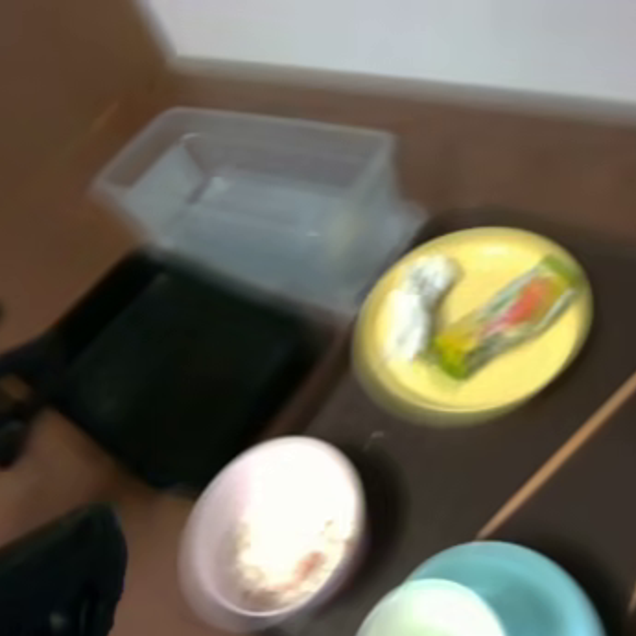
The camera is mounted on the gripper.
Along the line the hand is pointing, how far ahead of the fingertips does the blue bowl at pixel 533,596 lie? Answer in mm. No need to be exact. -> 169
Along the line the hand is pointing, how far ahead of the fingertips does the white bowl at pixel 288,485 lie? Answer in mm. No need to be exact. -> 276
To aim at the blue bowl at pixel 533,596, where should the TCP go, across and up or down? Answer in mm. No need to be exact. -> right by 69, down by 201
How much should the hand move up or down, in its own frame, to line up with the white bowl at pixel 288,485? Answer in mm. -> down by 213
